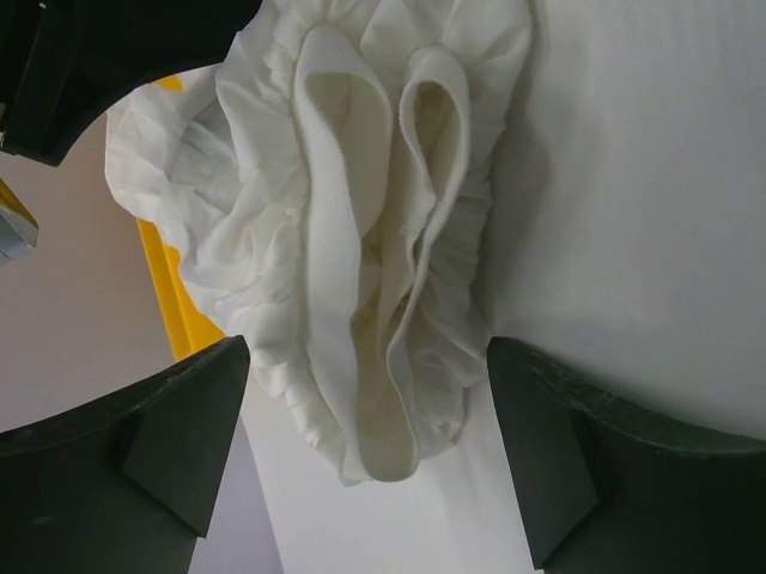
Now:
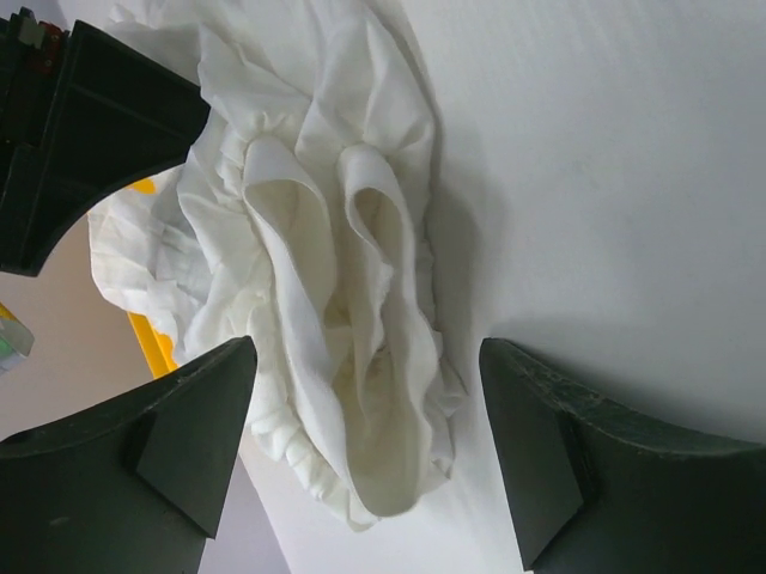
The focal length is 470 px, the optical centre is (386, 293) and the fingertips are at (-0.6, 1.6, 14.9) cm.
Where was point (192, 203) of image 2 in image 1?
[232, 94]
